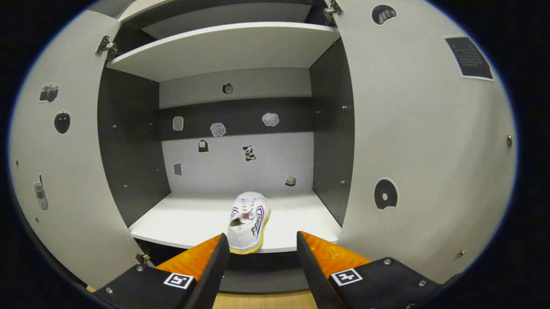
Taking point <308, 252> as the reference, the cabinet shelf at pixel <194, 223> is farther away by 24.0 centimetres.
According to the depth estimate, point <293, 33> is 25.6 centimetres from the camera.
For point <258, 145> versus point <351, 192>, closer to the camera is point <351, 192>.
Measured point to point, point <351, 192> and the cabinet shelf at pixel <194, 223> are 35.4 centimetres apart.
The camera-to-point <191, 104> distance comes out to 47.0 centimetres.
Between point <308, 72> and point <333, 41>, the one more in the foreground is point <333, 41>.
